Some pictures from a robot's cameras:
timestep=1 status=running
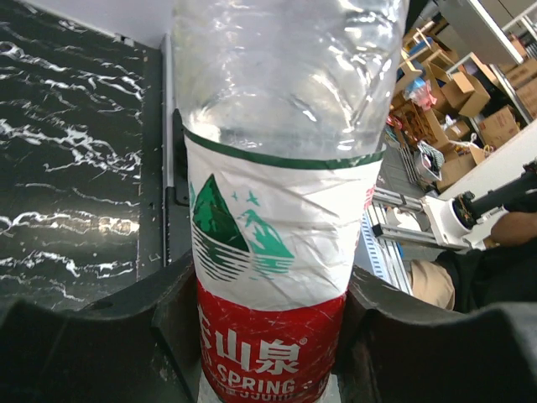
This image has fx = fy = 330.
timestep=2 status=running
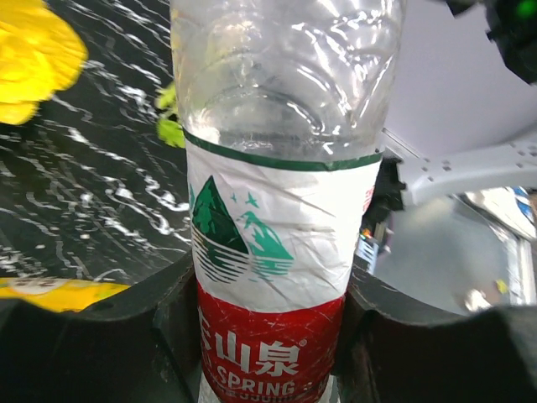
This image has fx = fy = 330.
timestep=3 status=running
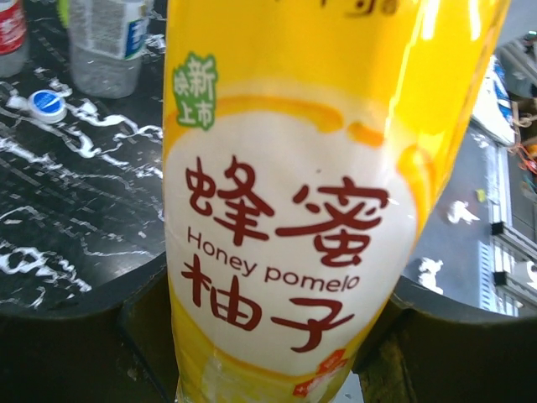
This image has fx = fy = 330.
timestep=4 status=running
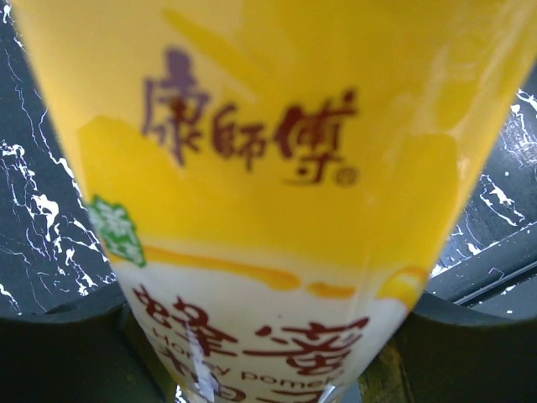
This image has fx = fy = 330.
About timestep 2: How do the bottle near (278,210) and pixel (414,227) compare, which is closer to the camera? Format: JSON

{"estimate": "bottle near (278,210)"}

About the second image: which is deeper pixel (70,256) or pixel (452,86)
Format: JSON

{"estimate": "pixel (452,86)"}

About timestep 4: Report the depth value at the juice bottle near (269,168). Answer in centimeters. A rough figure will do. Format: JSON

{"estimate_cm": 5}

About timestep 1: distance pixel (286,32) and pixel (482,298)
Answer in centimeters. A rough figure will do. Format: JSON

{"estimate_cm": 104}

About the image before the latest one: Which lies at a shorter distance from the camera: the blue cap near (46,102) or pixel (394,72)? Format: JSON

{"estimate": "pixel (394,72)"}

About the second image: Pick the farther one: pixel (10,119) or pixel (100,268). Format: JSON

{"estimate": "pixel (100,268)"}

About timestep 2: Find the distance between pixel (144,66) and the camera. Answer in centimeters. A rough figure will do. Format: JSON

{"estimate_cm": 58}

